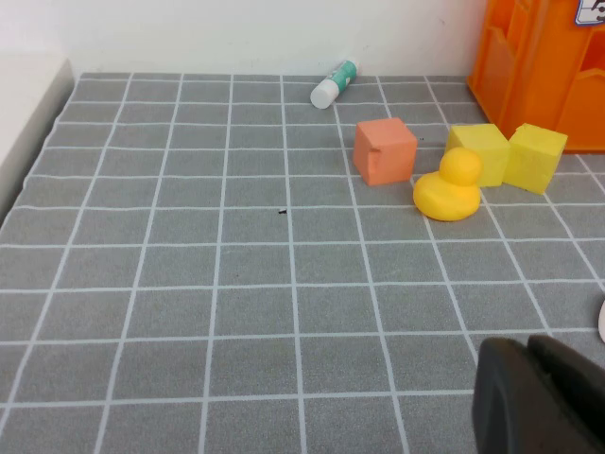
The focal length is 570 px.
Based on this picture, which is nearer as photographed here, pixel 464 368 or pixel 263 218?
pixel 464 368

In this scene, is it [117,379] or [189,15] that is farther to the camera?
[189,15]

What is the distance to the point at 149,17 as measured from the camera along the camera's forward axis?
0.547 meters

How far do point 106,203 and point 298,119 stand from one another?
0.632ft

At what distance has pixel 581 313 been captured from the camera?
35.4 cm

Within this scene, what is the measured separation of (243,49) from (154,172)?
0.188m

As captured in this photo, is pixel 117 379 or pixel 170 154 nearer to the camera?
pixel 117 379

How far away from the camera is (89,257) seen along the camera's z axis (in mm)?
380

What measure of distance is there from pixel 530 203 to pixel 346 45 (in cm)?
25.1

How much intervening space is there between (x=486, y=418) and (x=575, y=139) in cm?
43.4

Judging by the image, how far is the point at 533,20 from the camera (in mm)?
427

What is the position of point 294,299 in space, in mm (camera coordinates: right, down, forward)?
(-3, 40, 357)

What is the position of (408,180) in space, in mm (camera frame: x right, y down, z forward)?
(88, -44, 456)

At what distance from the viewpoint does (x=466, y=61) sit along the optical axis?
0.593 metres

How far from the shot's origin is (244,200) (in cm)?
43.2

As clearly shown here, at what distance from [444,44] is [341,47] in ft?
0.342

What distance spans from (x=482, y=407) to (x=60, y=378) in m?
0.262

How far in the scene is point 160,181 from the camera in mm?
447

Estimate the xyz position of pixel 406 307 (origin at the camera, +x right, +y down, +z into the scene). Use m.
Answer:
(0.066, 0.045, 0.354)

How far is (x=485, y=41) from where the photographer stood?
0.526 meters

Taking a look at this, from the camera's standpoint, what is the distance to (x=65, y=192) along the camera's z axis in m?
0.432

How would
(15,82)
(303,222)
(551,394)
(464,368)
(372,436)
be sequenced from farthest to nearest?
(15,82), (303,222), (464,368), (372,436), (551,394)

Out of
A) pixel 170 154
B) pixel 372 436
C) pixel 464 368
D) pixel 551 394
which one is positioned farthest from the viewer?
pixel 170 154
